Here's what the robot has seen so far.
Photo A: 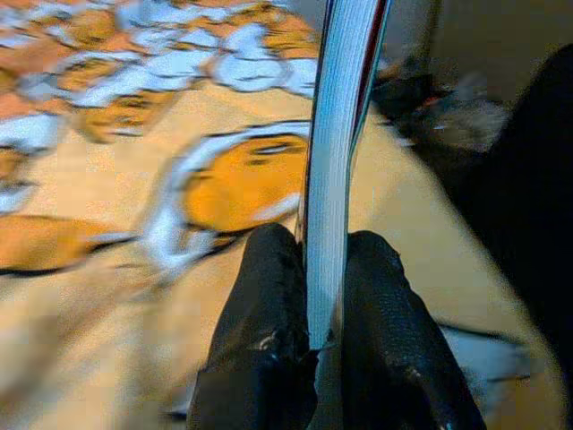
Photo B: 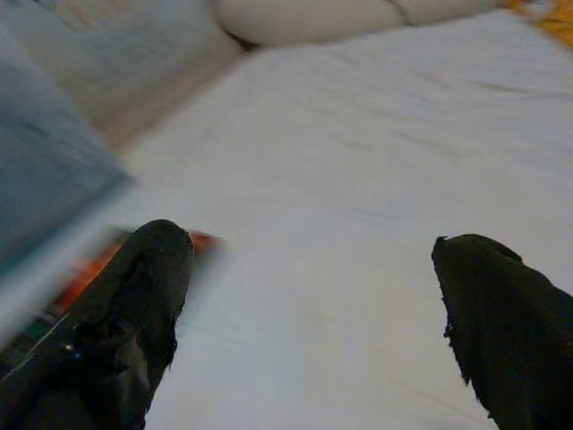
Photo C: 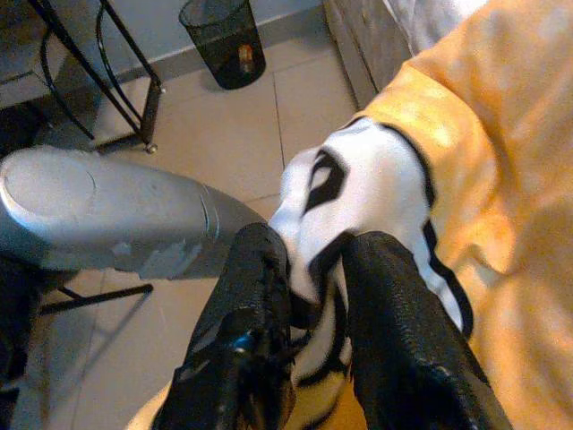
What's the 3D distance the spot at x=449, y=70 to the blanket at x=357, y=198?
About 0.131m apart.

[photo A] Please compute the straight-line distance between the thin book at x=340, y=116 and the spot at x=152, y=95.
About 0.478m, straight-line.

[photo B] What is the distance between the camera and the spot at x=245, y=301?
Approximately 0.312m.

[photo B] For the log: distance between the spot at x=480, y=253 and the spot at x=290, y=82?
About 0.787m apart.

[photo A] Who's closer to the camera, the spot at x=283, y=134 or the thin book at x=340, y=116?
I'd say the thin book at x=340, y=116.

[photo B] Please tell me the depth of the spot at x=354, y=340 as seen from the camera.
I'd estimate 0.264m.

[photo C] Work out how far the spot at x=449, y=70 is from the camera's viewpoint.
Looks like 0.190m.

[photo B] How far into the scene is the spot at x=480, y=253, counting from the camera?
Looks like 0.084m.

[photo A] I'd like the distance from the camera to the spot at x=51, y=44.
About 0.677m.

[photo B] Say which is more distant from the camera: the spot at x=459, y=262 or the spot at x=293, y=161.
The spot at x=293, y=161, by depth.

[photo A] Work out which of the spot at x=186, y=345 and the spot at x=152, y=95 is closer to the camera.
Looks like the spot at x=186, y=345.

